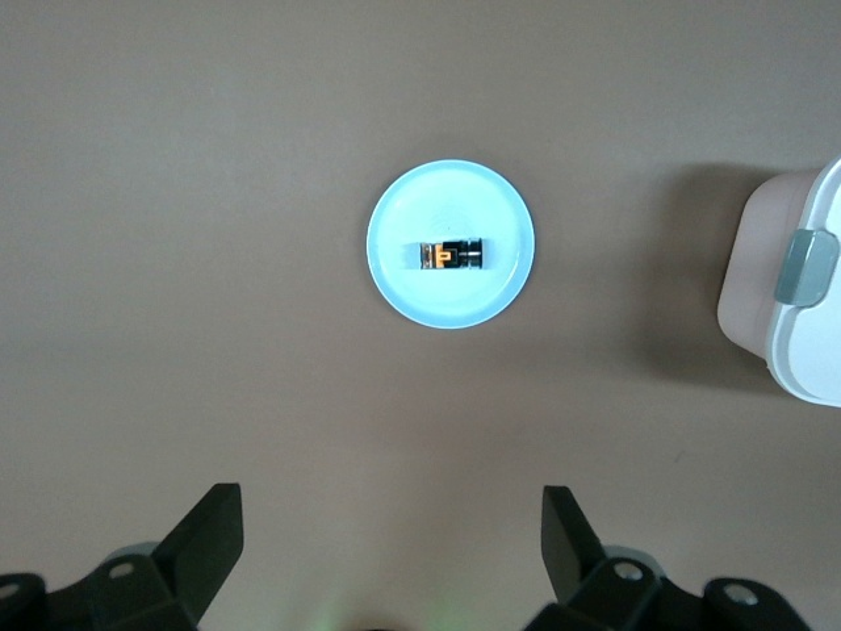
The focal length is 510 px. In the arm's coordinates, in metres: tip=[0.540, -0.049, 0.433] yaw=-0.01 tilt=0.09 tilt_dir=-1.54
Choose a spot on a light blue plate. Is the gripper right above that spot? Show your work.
Light blue plate: at (448, 200)
Spot straight below the gripper: (414, 308)
Offset right in the image ~ 0.041 m
Offset up in the image ~ 0.120 m
Image right, in the arm's axes = (cos(yaw), sin(yaw)) = (cos(-0.01), sin(-0.01)) = (1.000, -0.010)
Image up, in the arm's axes = (-sin(yaw), cos(yaw)) = (0.010, 1.000)
Move = offset right * image right + offset up * image up = 0.041 * (1.000, -0.010) + 0.120 * (0.010, 1.000) = (0.042, 0.120) m
New position = tip + move = (0.540, -0.049) + (0.042, 0.120) = (0.582, 0.071) m
Length of the move = sqrt(0.042**2 + 0.120**2) = 0.127 m
Lined up (within 0.02 m)? 0.127 >= 0.02, so no
